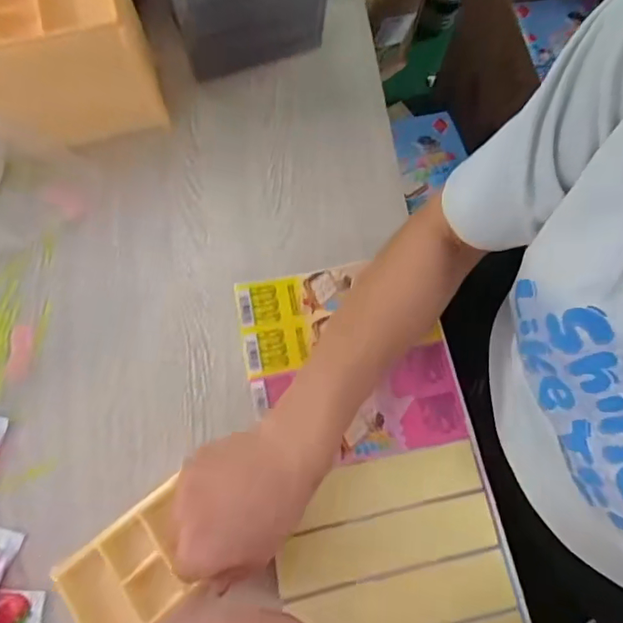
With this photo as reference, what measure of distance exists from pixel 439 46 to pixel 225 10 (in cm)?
105.3

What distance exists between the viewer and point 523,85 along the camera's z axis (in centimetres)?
130.6

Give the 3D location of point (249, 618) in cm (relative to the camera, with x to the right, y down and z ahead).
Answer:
(-3.5, 17.1, 30.4)

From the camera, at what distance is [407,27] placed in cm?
115.7

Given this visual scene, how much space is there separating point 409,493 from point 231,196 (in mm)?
305

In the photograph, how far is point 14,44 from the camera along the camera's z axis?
1.164ft

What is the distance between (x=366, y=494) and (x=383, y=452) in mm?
35

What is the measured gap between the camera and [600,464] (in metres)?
0.282

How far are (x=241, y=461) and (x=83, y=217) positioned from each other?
275mm

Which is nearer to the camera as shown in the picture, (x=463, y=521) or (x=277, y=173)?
(x=463, y=521)

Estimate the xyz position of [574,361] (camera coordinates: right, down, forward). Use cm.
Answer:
(15.4, 2.8, 29.1)

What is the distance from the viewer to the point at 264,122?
48.9 centimetres

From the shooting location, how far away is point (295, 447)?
336mm

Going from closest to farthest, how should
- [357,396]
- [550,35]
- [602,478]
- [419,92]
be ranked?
[602,478] → [357,396] → [550,35] → [419,92]

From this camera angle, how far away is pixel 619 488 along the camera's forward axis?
276mm

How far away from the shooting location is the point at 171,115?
47.6cm

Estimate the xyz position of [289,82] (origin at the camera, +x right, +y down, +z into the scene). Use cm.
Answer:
(-2.3, -24.2, 49.3)

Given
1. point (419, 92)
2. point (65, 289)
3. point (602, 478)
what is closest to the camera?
point (602, 478)

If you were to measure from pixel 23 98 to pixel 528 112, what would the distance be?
15.49 inches

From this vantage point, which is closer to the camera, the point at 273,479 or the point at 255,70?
the point at 273,479

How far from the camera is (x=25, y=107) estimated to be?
0.404 metres

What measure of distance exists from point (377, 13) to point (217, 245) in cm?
91.6

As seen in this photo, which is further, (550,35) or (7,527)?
(550,35)
